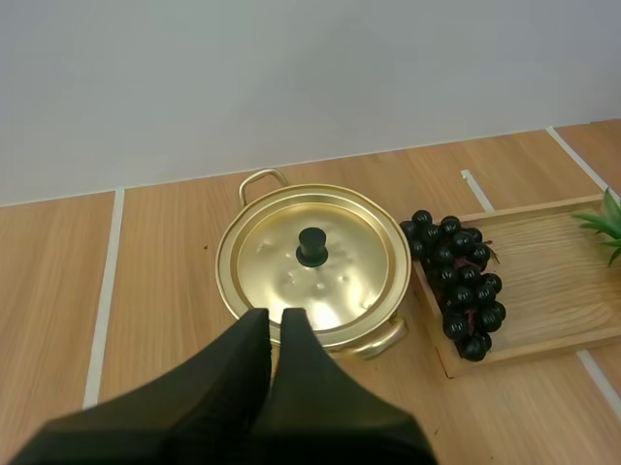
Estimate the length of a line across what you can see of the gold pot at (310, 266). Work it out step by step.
Real span ≈ 16.6 cm
Edges: (221, 242), (404, 291)
Span in the image = √((404 - 221)² + (291 - 242)²) = 189 px
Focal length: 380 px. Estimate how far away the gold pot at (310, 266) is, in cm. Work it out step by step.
Depth = focal length · real span / span in the image = 380 · 16.6 / 189 = 33.4 cm
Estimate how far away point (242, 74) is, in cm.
39.7
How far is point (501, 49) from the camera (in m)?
0.437
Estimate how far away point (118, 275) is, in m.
0.406
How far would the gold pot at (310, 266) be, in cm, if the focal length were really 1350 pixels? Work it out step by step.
Depth = focal length · real span / span in the image = 1350 · 16.6 / 189 = 118.6 cm
